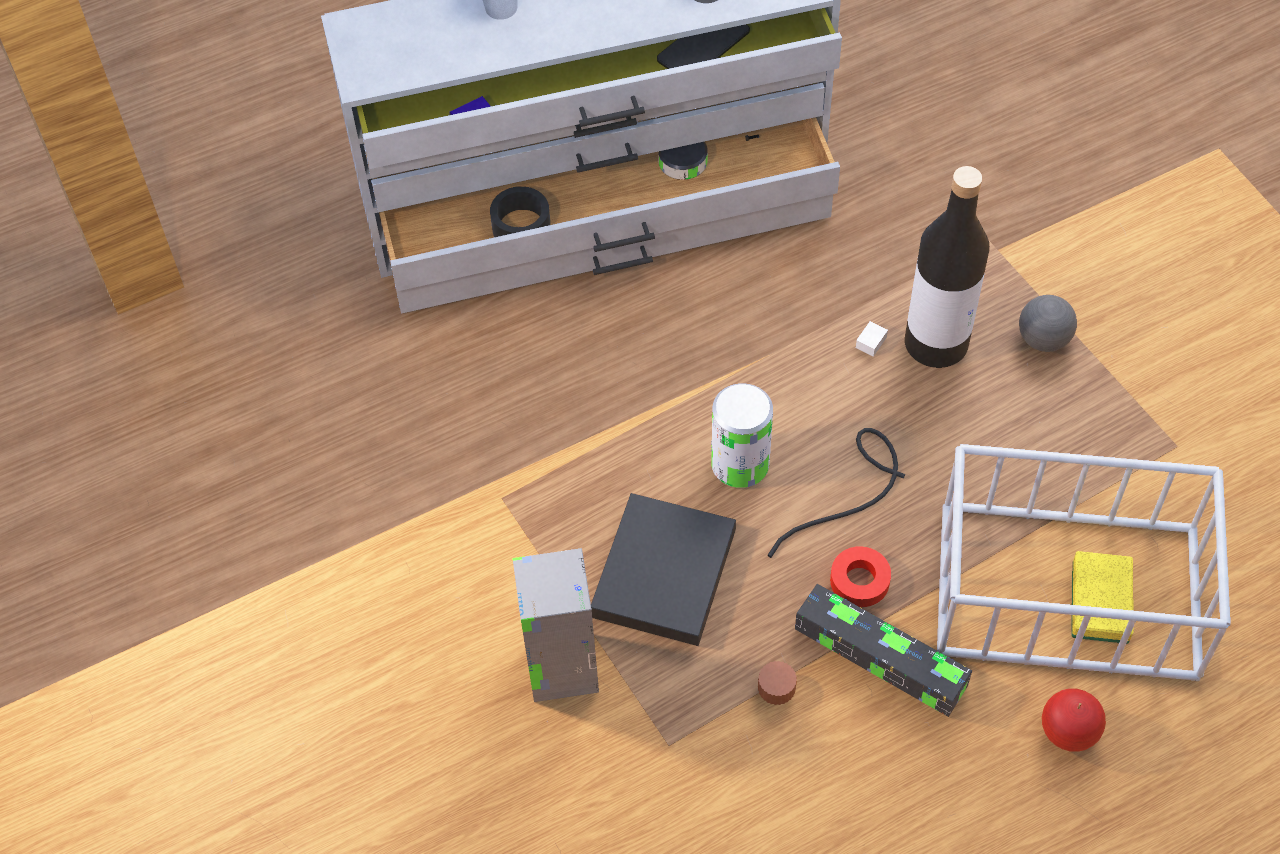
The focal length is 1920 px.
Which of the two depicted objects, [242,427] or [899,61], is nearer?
[242,427]

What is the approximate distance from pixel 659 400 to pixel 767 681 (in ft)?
3.989

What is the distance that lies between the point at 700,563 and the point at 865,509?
20.5cm

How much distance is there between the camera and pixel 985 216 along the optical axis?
11.116 ft

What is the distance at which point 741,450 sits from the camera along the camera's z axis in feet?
6.906

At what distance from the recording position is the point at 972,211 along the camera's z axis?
2056 mm

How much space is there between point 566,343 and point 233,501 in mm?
612

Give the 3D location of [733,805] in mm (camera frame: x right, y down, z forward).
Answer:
(96, 389, 1976)

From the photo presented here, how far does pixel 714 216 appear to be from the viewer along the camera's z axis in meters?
3.258

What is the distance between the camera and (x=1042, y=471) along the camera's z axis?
206.2 cm

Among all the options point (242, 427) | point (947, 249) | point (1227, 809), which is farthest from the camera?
point (242, 427)

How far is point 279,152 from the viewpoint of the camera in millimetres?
3502

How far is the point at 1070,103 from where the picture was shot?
11.565 feet

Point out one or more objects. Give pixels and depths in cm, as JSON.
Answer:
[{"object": "box", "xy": [663, 569], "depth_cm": 209.5}, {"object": "can", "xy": [741, 435], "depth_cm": 207.9}]

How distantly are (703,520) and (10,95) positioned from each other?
6.733ft

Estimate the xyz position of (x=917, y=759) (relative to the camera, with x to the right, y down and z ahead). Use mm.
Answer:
(288, 345, 1999)

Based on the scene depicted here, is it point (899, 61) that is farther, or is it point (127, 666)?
point (899, 61)

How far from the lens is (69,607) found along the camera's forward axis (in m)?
3.010
